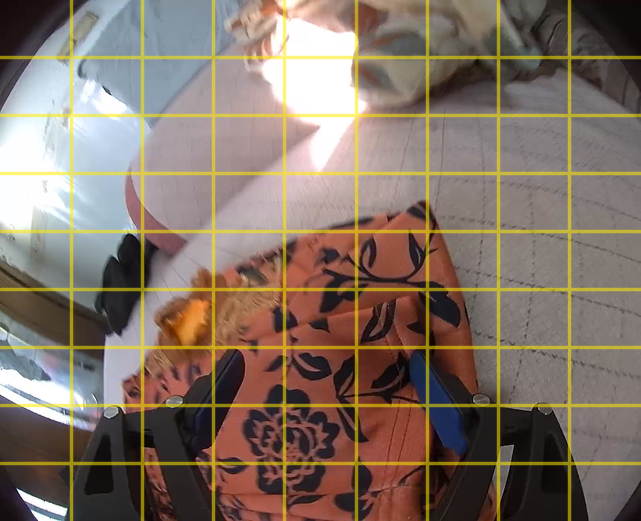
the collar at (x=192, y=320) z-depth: 26.3 centimeters.
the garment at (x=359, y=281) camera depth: 14.6 centimeters.
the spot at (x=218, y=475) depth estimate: 14.9 centimeters.
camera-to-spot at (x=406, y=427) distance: 9.5 centimeters.
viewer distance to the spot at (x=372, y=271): 14.3 centimeters.
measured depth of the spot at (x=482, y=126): 15.6 centimeters.
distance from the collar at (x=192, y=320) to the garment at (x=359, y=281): 21.6 centimeters.
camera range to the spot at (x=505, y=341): 10.5 centimeters.
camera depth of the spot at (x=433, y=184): 17.0 centimeters.
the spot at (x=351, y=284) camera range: 14.9 centimeters.
